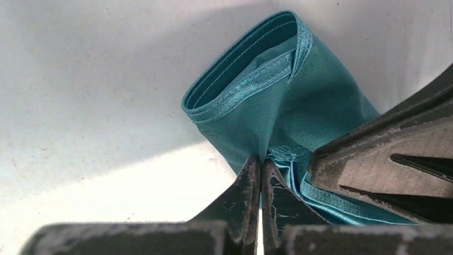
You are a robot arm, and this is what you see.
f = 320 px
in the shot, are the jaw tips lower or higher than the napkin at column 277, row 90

The jaw tips are lower in the shot.

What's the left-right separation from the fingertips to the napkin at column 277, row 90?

Approximately 0.7 centimetres to the right.

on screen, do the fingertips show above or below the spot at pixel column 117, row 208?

In the image, the fingertips are above the spot at pixel column 117, row 208.

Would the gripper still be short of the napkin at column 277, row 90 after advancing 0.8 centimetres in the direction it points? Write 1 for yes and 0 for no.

1

